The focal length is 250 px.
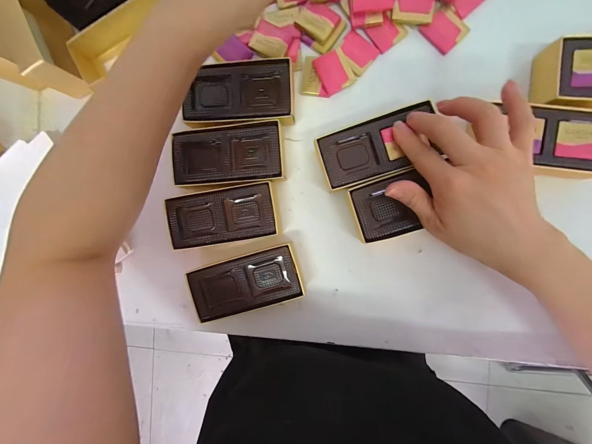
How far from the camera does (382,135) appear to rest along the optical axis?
0.243 m

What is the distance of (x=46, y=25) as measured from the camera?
0.288 meters

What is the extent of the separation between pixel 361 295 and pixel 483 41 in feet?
0.957

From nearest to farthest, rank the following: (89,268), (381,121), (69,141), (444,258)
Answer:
(69,141) < (89,268) < (381,121) < (444,258)

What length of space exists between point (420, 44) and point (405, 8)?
0.037 metres

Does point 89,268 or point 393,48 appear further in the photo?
point 393,48

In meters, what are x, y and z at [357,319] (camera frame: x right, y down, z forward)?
(0.067, 0.107, 0.275)

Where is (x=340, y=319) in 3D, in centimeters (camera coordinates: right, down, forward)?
(4.9, 10.8, 27.7)

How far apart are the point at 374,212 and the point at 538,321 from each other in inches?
7.89

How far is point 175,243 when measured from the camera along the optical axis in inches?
10.30

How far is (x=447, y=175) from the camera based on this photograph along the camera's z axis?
0.192 m

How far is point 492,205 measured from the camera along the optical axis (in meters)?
0.185

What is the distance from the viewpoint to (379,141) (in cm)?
24.3

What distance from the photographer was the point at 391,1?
250mm

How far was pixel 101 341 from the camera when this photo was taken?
18.3 cm

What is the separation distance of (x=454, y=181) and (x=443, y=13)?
192 millimetres

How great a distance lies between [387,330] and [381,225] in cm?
11.8

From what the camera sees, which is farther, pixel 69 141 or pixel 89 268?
pixel 89 268

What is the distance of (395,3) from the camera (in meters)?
0.251

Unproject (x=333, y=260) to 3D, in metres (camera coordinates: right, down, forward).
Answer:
(0.042, 0.043, 0.277)

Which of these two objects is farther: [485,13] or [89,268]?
[485,13]

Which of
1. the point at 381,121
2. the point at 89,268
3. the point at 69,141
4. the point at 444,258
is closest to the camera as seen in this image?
the point at 69,141
